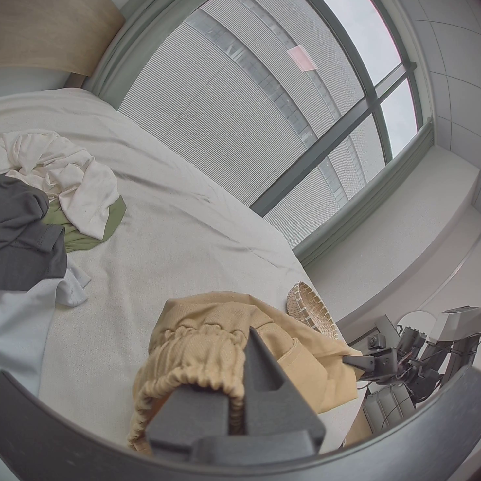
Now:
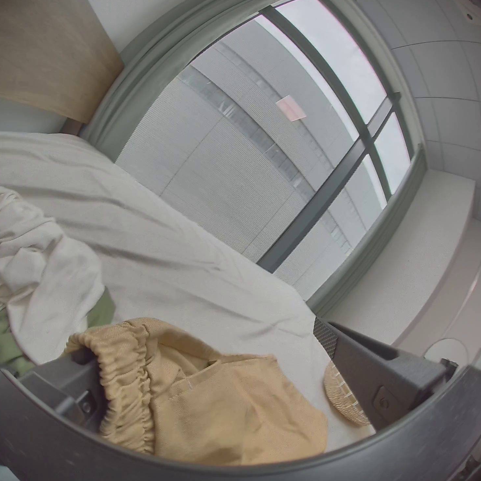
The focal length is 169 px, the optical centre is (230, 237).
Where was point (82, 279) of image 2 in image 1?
[106, 185]
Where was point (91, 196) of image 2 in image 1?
[103, 137]
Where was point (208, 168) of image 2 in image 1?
[207, 113]
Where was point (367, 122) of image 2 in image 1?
[376, 83]
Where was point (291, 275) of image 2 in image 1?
[281, 221]
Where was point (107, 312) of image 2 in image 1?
[121, 209]
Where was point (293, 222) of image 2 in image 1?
[287, 171]
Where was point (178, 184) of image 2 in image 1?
[177, 128]
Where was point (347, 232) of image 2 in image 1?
[340, 188]
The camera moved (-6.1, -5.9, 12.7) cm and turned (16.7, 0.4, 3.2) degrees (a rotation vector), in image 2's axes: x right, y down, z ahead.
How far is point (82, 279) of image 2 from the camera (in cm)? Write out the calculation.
In image 1: (106, 185)
Lens distortion: too large to triangulate
Estimated depth ≈ 17.3 cm
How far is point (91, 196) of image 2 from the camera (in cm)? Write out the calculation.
In image 1: (103, 137)
Lens distortion: too large to triangulate
Estimated depth ≈ 37.9 cm
